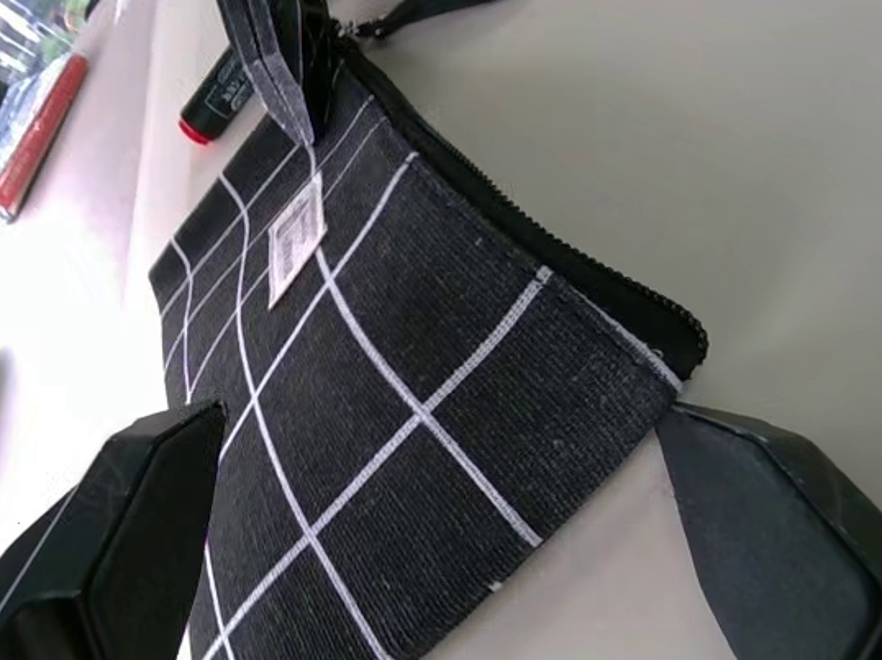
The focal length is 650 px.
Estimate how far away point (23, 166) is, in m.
0.522
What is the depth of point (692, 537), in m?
0.092
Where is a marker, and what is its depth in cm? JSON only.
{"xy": [210, 102], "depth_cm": 27.8}
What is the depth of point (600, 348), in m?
0.107
